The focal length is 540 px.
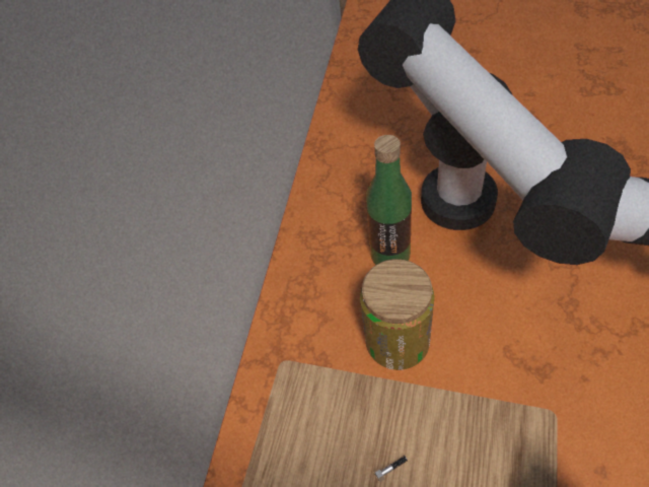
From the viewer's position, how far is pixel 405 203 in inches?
27.32

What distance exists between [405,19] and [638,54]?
0.644 m

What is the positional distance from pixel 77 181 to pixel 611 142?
6.179 ft

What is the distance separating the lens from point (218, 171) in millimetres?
2051

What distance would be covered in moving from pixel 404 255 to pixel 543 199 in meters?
0.288

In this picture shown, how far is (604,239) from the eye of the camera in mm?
506

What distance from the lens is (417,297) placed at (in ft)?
2.004

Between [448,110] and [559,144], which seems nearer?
[559,144]

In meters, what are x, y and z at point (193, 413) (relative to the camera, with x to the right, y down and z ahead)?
(-0.368, 0.475, 1.516)

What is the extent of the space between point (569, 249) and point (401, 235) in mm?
244

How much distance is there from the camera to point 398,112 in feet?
3.287

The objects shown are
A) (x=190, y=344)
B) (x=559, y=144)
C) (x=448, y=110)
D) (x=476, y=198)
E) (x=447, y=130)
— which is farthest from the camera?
(x=190, y=344)

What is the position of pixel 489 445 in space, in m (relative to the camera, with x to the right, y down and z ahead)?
(0.197, 0.241, 0.646)

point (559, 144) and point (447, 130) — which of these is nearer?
point (559, 144)

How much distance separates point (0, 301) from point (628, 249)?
1.853 meters

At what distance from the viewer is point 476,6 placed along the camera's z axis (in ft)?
3.817

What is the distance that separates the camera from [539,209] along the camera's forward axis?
20.47 inches

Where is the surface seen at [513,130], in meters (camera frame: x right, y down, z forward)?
(0.196, -0.117, 0.562)

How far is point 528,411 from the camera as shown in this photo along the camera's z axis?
26.14 inches

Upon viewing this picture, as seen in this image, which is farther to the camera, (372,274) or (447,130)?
(447,130)

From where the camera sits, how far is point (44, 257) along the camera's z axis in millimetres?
1908

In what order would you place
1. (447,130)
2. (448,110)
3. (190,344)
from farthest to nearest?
(190,344)
(447,130)
(448,110)

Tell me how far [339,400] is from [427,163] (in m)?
0.432
